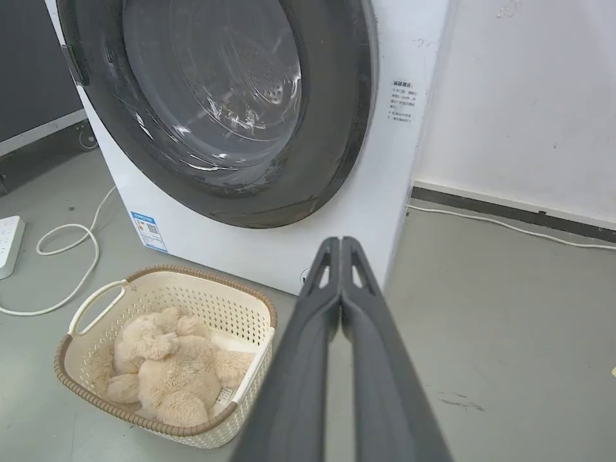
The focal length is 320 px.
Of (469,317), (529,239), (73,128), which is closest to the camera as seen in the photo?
(469,317)

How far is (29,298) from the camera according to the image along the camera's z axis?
73.8 centimetres

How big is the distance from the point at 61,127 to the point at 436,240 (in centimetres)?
133.1

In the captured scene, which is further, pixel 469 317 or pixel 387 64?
pixel 469 317

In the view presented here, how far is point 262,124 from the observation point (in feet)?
1.650

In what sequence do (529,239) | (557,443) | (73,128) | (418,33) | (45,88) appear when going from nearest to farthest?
(418,33), (557,443), (529,239), (45,88), (73,128)

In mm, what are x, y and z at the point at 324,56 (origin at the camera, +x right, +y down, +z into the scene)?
(18, -192, 342)

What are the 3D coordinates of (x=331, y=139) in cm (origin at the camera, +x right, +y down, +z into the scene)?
(2.9, -11.3, 38.6)

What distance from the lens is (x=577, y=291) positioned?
71.2cm

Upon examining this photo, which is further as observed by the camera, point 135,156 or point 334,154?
point 135,156

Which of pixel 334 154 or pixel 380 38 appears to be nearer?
pixel 380 38

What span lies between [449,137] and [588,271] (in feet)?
1.694

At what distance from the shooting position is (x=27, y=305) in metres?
0.722

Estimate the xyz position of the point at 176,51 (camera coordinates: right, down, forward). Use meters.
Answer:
(-0.205, -0.282, 0.502)

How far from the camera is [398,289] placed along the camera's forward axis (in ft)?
2.442

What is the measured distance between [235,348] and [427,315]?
16.26 inches

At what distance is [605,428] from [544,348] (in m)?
0.162

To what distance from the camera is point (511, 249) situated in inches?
32.86

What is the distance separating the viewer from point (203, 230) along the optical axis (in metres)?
0.676

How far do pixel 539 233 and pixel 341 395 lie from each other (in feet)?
2.503

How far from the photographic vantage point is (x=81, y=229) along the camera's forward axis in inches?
36.45

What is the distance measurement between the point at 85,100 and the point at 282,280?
0.491 meters

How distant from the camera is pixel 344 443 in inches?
19.54
